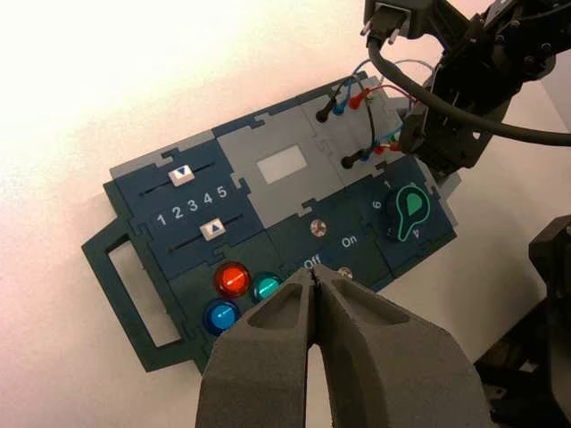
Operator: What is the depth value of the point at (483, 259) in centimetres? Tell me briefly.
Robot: 55.8 cm from the camera.
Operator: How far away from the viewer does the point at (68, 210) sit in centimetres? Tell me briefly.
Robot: Depth: 39.9 cm.
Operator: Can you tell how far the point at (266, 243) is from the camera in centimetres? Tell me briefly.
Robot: Around 36.8 cm.
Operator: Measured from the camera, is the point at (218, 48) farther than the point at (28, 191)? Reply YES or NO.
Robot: YES
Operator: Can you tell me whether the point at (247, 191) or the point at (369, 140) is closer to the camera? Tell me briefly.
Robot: The point at (247, 191), I think.
